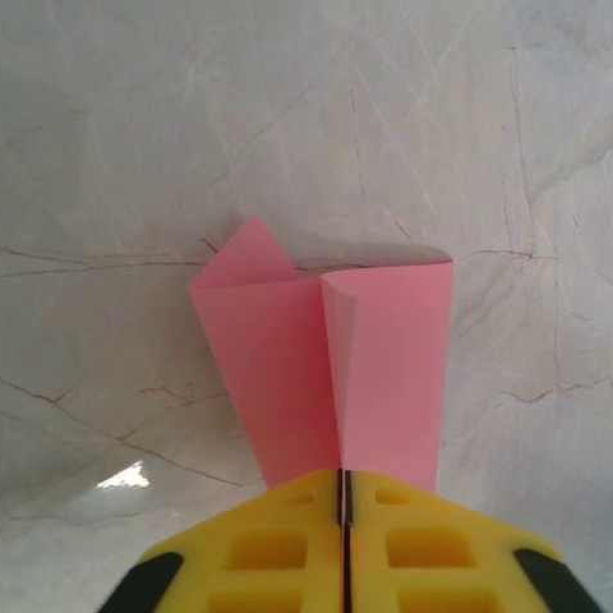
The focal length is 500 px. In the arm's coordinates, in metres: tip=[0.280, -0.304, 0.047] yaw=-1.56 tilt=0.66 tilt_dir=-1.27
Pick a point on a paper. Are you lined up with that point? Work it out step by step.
Paper: pixel (330, 360)
Going straight down, the gripper lands at: (274, 438)
Error right in the image ≈ 0.014 m
Error up in the image ≈ 0.015 m
Image right, in the arm's axes = (cos(yaw), sin(yaw)) = (cos(-1.56), sin(-1.56)) = (0.011, -1.000)
Image up, in the arm's axes = (-sin(yaw), cos(yaw)) = (1.000, 0.011)
Move = error right * image right + error up * image up = 0.014 * (0.011, -1.000) + 0.015 * (1.000, 0.011) = (0.015, -0.014) m
New position = tip + move = (0.280, -0.304) + (0.015, -0.014) = (0.295, -0.318) m
Distance to move = sqrt(0.015^2 + (-0.014)^2) = 0.021 m
Lined up (within 0.02 m)? 0.021 >= 0.02, so no
